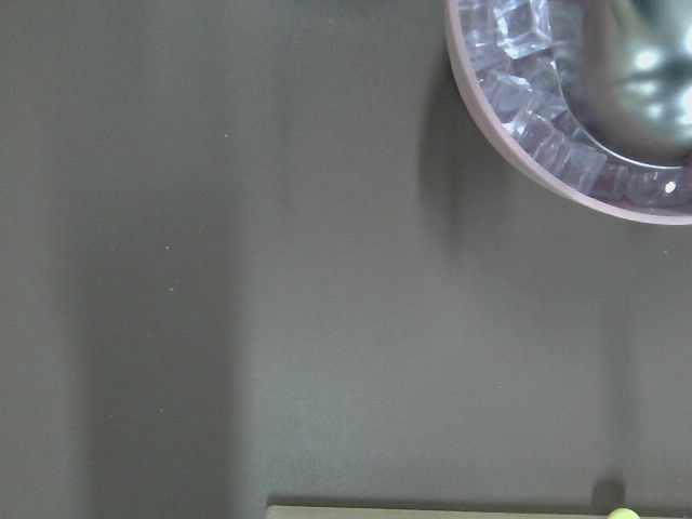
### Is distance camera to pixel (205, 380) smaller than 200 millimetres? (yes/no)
no

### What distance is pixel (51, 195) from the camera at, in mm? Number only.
289

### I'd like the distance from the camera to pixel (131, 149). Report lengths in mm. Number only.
289

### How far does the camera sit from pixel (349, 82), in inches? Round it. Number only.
11

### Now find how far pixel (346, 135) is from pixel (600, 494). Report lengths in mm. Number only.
270

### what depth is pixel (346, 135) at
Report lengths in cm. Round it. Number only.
29

